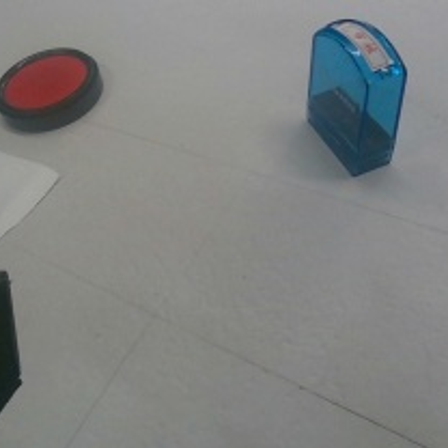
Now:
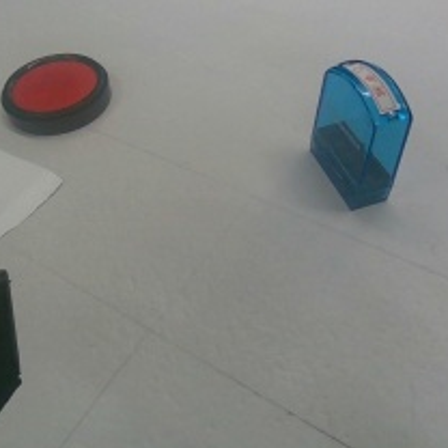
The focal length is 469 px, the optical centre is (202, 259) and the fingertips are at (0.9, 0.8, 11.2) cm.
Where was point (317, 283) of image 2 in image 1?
[323, 254]
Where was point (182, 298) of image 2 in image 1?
[185, 280]
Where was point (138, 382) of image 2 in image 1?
[146, 368]
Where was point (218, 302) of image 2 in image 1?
[222, 282]
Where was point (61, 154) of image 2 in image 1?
[56, 148]
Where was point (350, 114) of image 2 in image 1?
[343, 77]
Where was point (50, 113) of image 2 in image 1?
[43, 109]
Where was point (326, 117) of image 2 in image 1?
[319, 83]
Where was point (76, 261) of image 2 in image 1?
[77, 253]
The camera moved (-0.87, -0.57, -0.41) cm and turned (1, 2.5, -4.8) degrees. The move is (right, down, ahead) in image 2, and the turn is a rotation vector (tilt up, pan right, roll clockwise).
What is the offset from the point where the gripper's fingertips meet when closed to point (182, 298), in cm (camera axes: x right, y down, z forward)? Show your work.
Same point in image 1: (185, 280)
Lens distortion: small
Corrected for the turn = (185, 280) rotated by (-1, -2.5, 4.8) degrees = (162, 286)
Shift in x = 162 − 182 = -20 px
Pixels from centre = 162 − 202 = -40 px
Depth = (focal length × move right − pixels from centre × move ahead) ÷ shift = (469 × (-0.87) − (-40) × (-0.41)) ÷ (-20) = (-408.03 − 16.4) ÷ (-20) = -424.43 ÷ (-20) = 21.2 cm
Right of the camera = (x − centre x) × depth ÷ focal length = (182 − 202) × 21.2 ÷ 469 = -0.9 cm
Down from the camera = (y − centre y) × depth ÷ focal length = (298 − 259) × 21.2 ÷ 469 = 1.8 cm
Offset = (right, down, depth) − fingertips = (-0.9, 1.8, 21.2) − (0.9, 0.8, 11.2) = (-1.8, 1.0, 10.0) cm
Between the fingers? no
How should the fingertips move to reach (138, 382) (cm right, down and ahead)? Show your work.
Same point in image 1: (146, 368)
Lens distortion: small
Corrected for the turn = (146, 368) rotated by (-1, -2.5, 4.8) degrees = (115, 371)
Shift in x = 115 − 138 = -23 px
Pixels from centre = 115 − 202 = -87 px
Depth = (focal length × move right − pixels from centre × move ahead) ÷ shift = (469 × (-0.87) − (-87) × (-0.41)) ÷ (-23) = (-408.03 − 35.67) ÷ (-23) = -443.7 ÷ (-23) = 19.3 cm
Right of the camera = (x − centre x) × depth ÷ focal length = (138 − 202) × 19.3 ÷ 469 = -2.6 cm
Down from the camera = (y − centre y) × depth ÷ focal length = (382 − 259) × 19.3 ÷ 469 = 5.1 cm
Offset = (right, down, depth) − fingertips = (-2.6, 5.1, 19.3) − (0.9, 0.8, 11.2) = (-3.5, 4.3, 8.1) cm
Between the fingers? no
